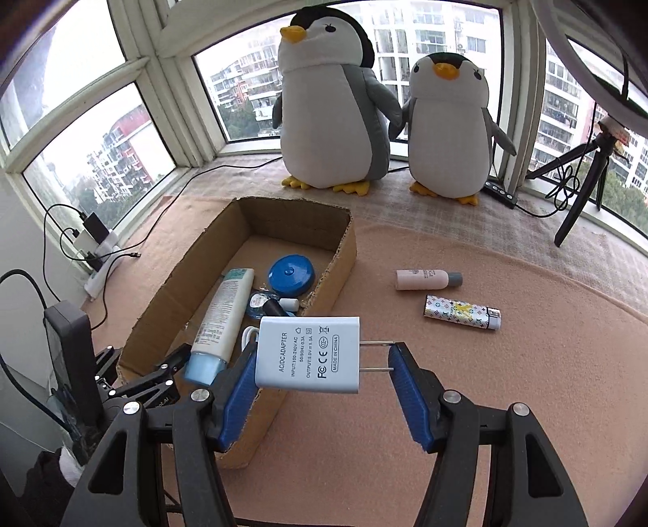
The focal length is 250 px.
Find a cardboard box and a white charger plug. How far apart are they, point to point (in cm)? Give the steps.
Cardboard box: at (255, 231), depth ≈ 33.4 cm
White charger plug: at (307, 354), depth ≈ 10.4 cm
Gap in the image plane ≈ 13.5 cm
Depth gap = 33.4 - 10.4 = 23.0 cm
Straight-line distance = √(gap in the image plane² + depth gap²) = √(13.5² + 23.0²) = 26.7 cm
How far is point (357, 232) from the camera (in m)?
0.310
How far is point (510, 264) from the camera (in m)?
0.240
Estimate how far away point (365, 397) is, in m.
0.197
